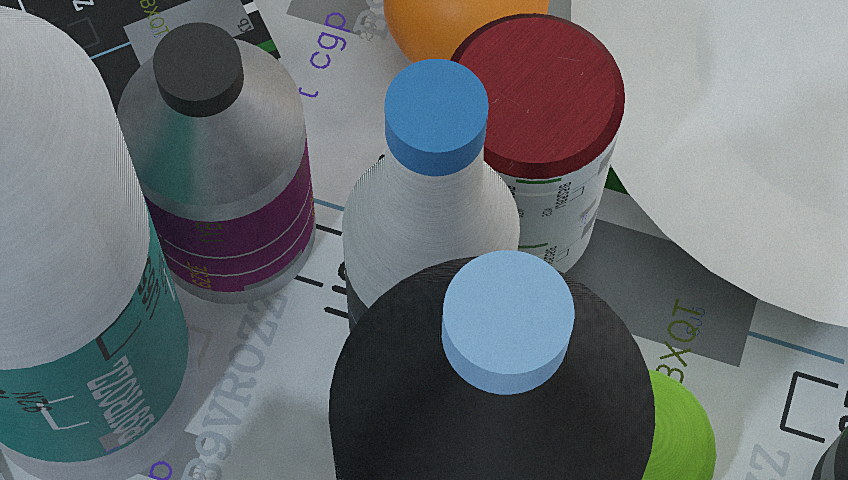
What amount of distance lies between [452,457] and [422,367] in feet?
0.078

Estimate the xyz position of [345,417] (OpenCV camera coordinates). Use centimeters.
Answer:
(-2.1, 4.7, 47.2)

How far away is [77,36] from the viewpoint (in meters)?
0.769

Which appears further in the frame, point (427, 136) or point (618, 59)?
point (618, 59)

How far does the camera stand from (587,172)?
643mm

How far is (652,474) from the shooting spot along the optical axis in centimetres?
65.7

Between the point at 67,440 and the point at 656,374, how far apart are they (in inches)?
8.67

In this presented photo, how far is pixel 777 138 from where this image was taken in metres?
0.765

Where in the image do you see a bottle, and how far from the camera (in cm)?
(491,380), 40.9 cm

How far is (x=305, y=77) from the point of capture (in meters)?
0.777

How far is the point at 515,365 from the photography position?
1.326 ft

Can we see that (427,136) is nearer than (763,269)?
Yes

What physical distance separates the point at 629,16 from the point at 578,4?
2.5 cm

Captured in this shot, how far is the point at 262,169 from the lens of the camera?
0.640 m

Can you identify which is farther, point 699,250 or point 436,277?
point 699,250

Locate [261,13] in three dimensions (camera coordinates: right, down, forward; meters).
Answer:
(-0.071, -0.100, 0.788)

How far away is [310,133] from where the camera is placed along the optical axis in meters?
0.767

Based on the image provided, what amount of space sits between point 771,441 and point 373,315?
289 millimetres
